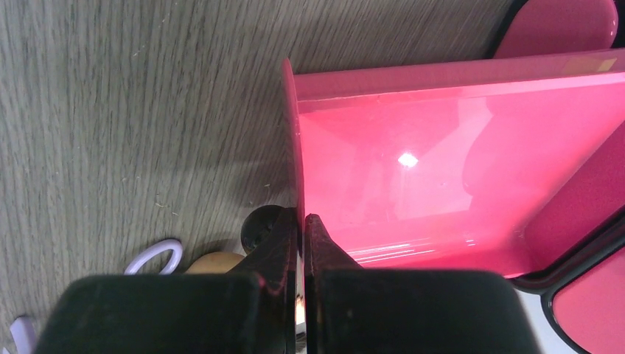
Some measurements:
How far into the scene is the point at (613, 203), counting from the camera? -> 7.5 in
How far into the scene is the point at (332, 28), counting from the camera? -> 5.2 in
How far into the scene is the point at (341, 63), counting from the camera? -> 5.8 in
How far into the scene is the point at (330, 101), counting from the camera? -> 5.1 in
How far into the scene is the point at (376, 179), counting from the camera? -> 7.3 in
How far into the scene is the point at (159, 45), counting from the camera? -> 4.0 in
